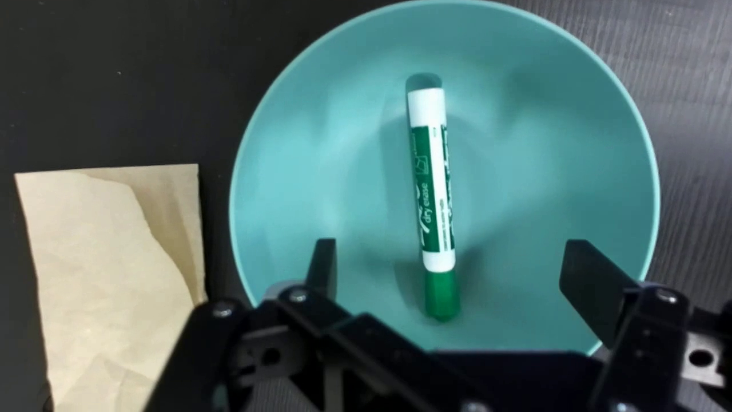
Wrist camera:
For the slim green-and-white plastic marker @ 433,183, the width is 1.8 cm.
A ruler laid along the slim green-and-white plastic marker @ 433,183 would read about 13.0 cm.
